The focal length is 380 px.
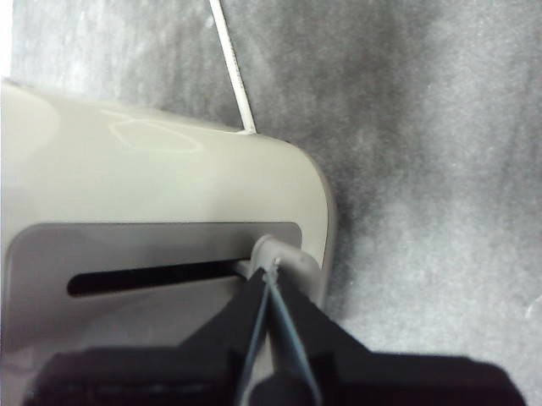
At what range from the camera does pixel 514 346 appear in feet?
0.487

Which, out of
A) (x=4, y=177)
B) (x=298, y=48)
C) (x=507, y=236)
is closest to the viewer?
(x=4, y=177)

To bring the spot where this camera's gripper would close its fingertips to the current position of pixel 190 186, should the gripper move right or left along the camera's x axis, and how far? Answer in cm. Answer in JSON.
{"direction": "left", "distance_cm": 2.9}

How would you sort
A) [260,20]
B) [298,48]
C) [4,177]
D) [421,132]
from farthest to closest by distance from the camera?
[260,20], [298,48], [421,132], [4,177]

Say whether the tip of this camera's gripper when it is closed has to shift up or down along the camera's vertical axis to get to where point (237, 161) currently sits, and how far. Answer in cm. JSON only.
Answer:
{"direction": "up", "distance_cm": 4.2}

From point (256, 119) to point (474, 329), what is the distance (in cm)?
16.6

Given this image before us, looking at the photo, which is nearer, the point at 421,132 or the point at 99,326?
the point at 99,326

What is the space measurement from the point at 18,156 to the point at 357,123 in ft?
0.486

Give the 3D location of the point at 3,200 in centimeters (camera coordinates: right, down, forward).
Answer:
(-6.3, 0.0, 8.8)

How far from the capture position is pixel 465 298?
0.161 m

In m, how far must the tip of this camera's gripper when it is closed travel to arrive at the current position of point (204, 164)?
0.047

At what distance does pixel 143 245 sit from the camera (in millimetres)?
113

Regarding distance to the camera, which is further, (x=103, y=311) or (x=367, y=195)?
(x=367, y=195)

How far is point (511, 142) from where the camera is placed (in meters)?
0.150

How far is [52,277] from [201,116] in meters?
0.203

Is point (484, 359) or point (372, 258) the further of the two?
point (372, 258)

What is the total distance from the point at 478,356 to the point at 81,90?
1.463ft

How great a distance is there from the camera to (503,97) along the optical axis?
15.2 cm

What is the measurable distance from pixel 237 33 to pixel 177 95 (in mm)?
76

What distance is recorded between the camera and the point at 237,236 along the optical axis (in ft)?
0.458

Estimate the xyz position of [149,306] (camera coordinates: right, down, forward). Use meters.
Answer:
(-0.039, 0.032, 0.117)

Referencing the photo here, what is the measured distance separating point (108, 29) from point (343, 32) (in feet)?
0.942

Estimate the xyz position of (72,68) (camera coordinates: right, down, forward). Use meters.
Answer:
(-0.238, -0.156, 0.445)

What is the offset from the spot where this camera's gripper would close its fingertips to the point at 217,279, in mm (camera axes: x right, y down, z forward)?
(-21, 1, 0)

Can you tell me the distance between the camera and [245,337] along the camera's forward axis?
84 millimetres

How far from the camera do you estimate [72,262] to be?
0.099 m

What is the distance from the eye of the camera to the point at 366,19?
0.192m
